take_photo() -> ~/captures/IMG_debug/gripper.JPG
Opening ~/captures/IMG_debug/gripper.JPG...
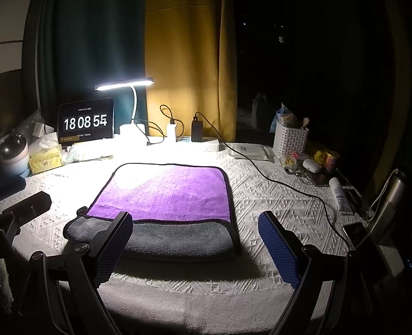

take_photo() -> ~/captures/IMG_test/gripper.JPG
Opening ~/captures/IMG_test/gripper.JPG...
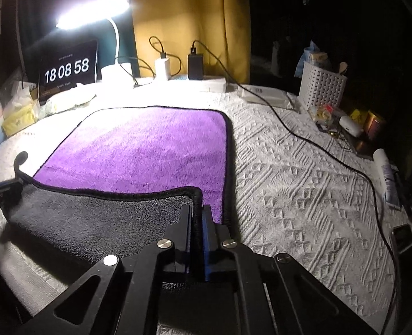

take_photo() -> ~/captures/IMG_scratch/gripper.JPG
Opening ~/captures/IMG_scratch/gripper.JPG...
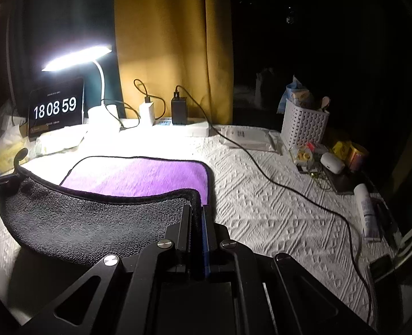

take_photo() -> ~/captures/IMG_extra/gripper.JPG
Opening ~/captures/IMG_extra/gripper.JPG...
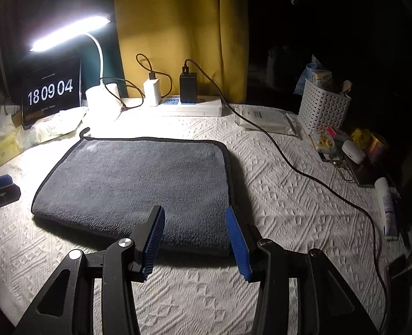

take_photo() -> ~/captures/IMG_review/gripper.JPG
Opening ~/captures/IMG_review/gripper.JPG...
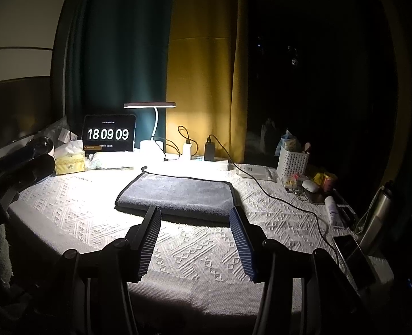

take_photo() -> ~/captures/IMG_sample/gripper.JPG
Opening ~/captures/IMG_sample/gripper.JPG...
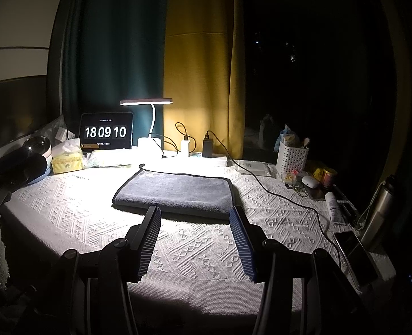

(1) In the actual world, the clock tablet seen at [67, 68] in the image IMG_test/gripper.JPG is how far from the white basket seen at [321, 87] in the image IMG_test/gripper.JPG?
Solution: 73.3 cm
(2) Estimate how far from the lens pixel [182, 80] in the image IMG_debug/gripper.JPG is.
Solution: 53.0 cm
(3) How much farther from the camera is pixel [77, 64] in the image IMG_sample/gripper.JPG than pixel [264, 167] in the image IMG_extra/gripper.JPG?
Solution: 27.4 cm
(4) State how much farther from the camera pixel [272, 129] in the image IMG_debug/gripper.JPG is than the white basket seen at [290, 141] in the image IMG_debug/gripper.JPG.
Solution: 9.4 cm
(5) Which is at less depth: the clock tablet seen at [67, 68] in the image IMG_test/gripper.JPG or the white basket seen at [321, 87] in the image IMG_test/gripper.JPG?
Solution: The white basket
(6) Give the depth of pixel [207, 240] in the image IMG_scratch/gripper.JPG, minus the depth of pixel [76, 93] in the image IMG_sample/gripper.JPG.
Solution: -53.3 cm
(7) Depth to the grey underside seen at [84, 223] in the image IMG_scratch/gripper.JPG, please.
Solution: 12.4 cm
